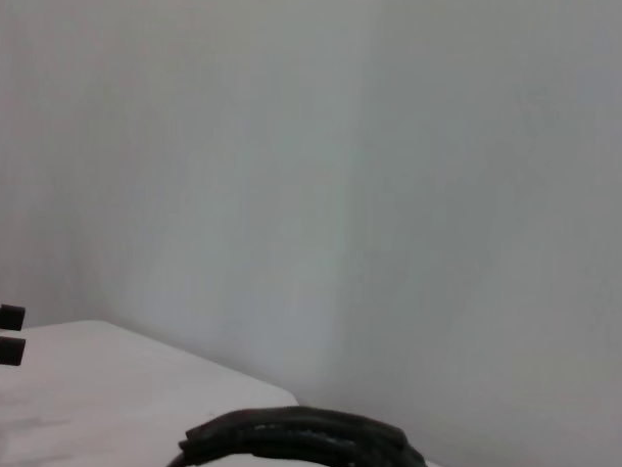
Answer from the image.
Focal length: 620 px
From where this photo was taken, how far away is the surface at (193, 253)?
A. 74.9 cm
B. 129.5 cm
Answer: A
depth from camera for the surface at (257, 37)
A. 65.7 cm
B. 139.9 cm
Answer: A
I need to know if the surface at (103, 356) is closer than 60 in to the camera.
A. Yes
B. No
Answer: A
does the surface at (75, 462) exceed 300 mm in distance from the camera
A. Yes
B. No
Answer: A
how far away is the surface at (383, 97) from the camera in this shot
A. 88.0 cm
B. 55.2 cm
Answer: B
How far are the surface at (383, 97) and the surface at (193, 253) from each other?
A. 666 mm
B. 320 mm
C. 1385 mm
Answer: B
